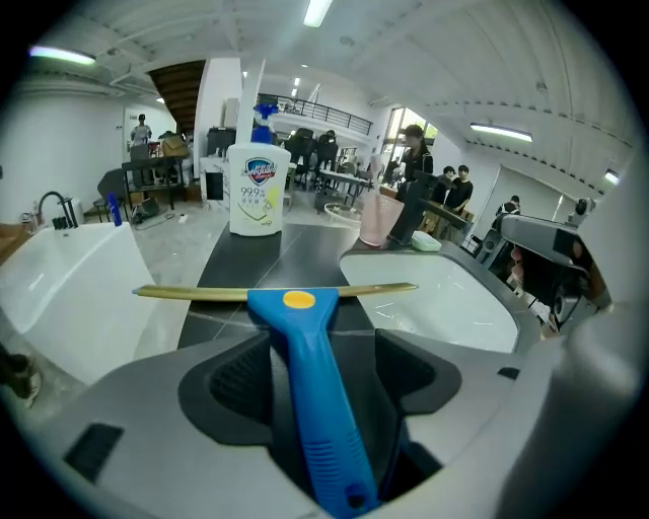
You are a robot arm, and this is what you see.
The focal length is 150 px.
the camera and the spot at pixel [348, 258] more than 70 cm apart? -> Nope
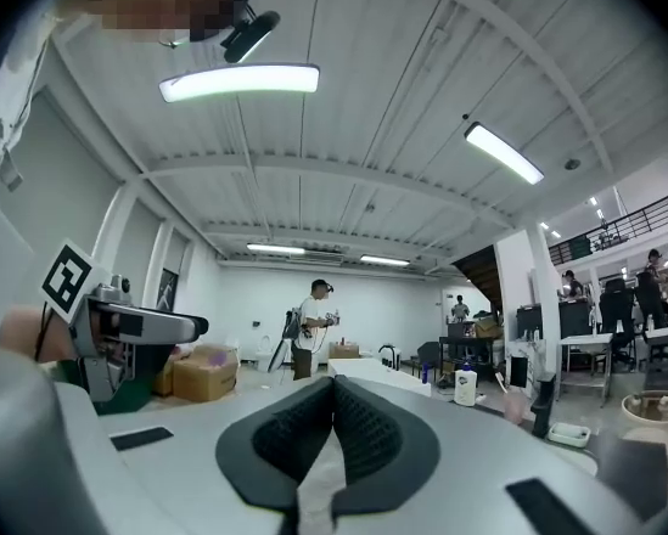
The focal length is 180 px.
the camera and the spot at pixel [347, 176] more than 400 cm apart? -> Nope
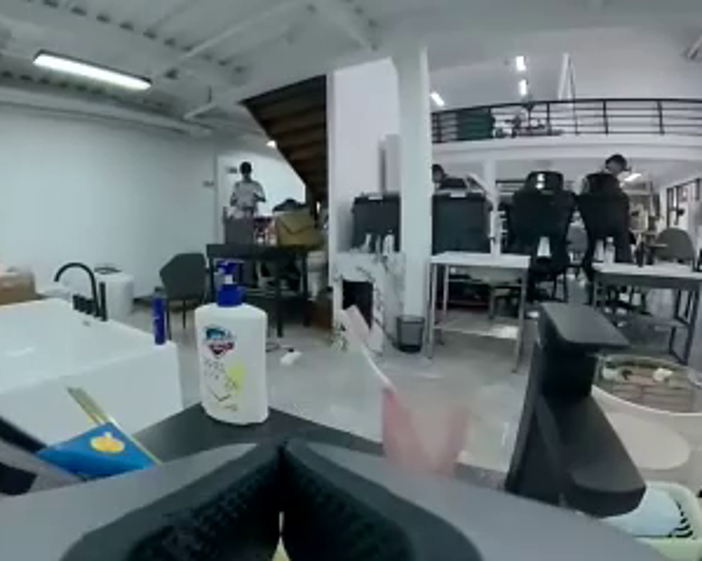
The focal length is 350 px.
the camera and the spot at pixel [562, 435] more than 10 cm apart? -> Yep
